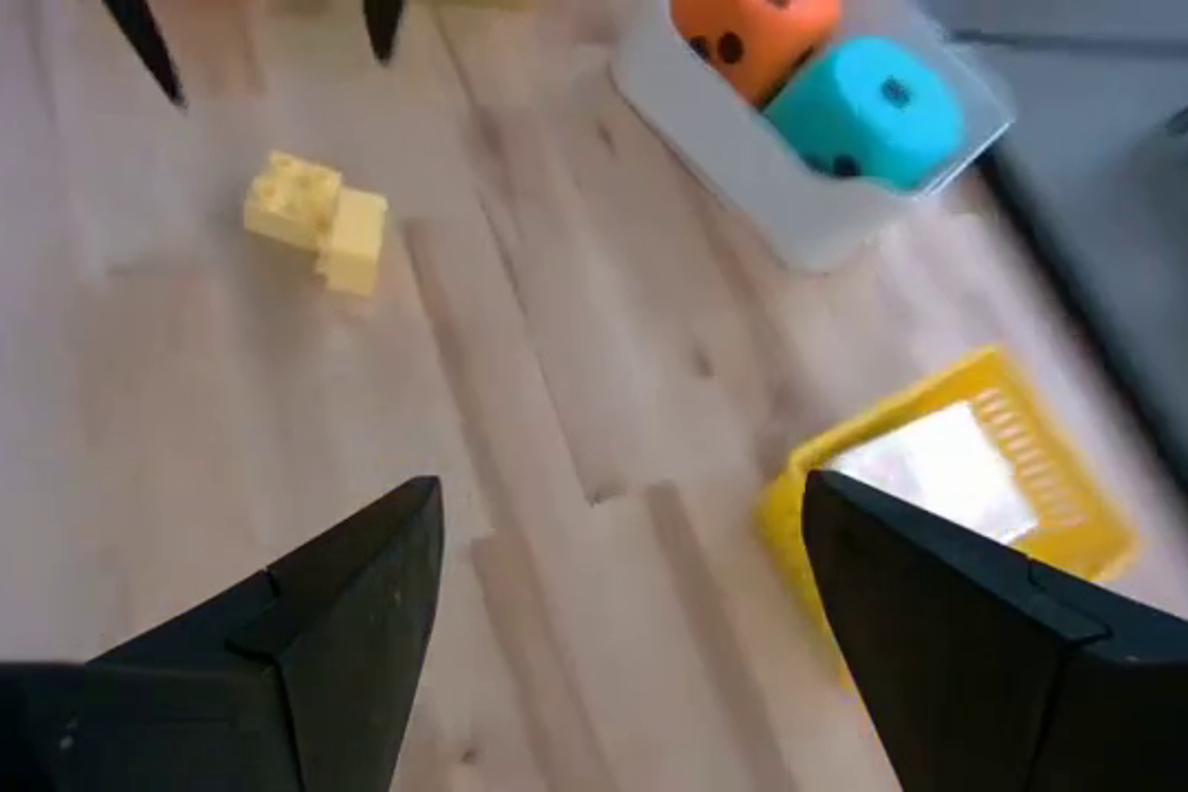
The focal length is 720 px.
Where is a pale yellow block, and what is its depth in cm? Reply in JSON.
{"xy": [295, 190], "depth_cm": 30.3}
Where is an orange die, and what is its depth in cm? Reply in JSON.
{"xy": [755, 36], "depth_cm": 35.9}
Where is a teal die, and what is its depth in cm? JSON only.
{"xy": [867, 113], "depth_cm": 34.2}
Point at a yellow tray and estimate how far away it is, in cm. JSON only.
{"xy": [1083, 537], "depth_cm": 33.4}
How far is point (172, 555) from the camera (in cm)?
25.2
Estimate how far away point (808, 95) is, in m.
0.356
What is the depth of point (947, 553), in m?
0.076
